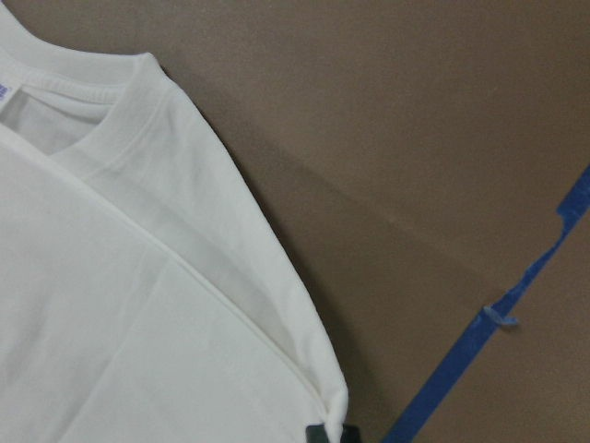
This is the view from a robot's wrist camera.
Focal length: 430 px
the spot at pixel (395, 310) distance to camera: 19.4 cm
sensor-to-spot at pixel (147, 113) distance: 22.5 cm
the spot at pixel (360, 305) observed depth: 19.8 cm
lens-to-spot at pixel (200, 206) distance: 21.6 cm
the spot at pixel (485, 20) depth estimate: 19.5 cm
